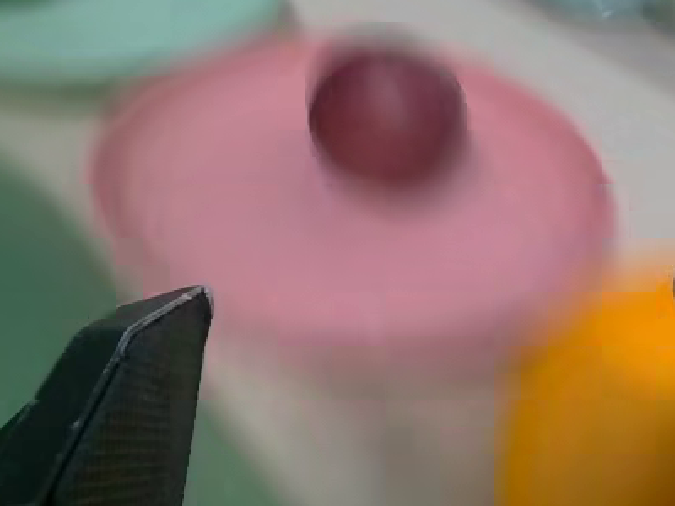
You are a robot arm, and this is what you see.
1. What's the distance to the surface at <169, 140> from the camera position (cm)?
Maybe 27.7 centimeters.
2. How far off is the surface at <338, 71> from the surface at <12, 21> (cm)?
Straight line: 20.7 centimeters.
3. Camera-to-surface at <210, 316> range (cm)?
The camera is 10.2 centimeters from the surface at <210, 316>.
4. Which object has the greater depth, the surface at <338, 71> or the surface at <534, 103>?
It's the surface at <534, 103>.
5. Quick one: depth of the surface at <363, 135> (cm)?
About 25.0 centimeters.
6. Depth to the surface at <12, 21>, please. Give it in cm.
Its depth is about 36.0 centimeters.
